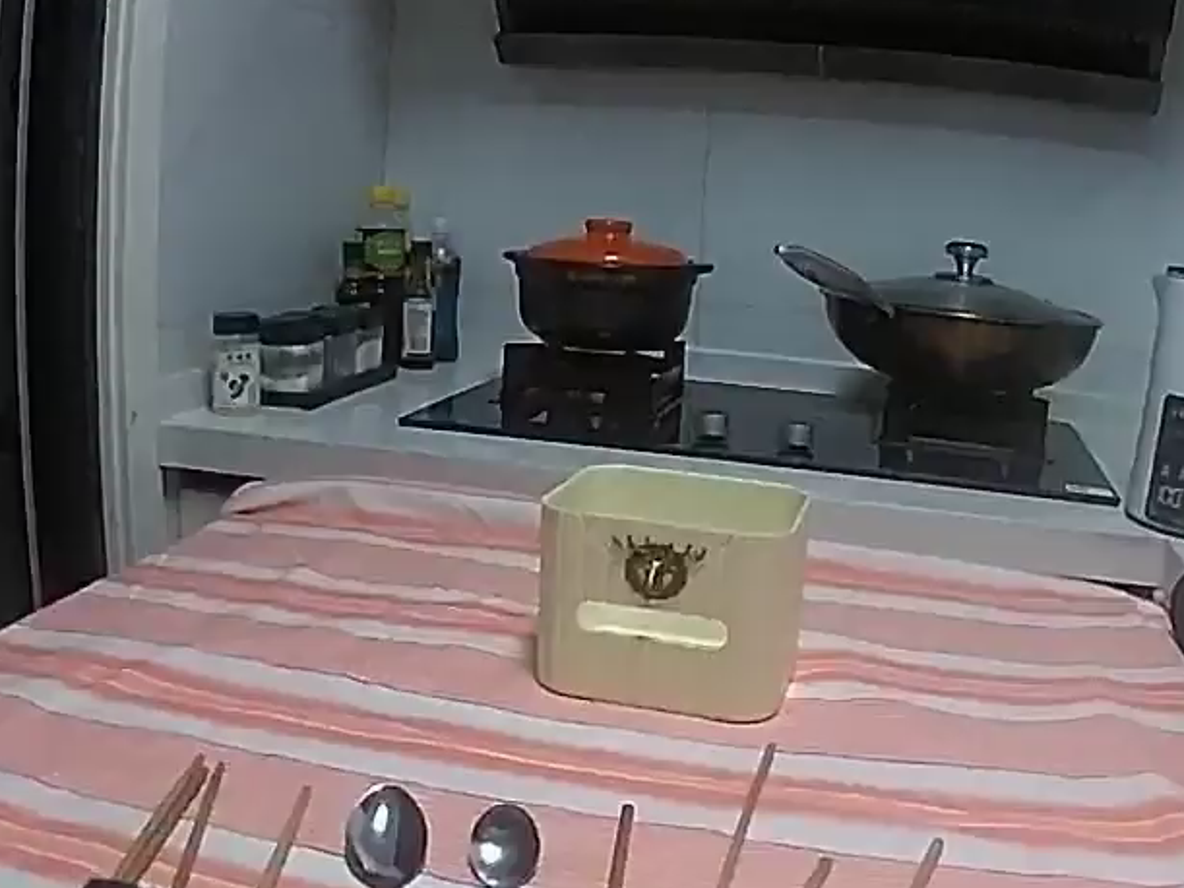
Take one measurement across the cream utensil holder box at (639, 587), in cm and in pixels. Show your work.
True size: about 16.5 cm
Endpoints: (540, 575), (799, 607)
Size in the image = sqrt((799 - 540)^2 + (607 - 575)^2) = 261 px
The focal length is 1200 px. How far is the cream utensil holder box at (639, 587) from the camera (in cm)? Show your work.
Depth = focal length * true size / size in the image = 1200 * 16.5 / 261 = 75.9 cm
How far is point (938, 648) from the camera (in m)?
0.88
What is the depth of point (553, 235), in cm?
167.2
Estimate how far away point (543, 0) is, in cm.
145.6
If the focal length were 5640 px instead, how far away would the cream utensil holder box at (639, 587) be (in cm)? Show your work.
Depth = focal length * true size / size in the image = 5640 * 16.5 / 261 = 356.6 cm
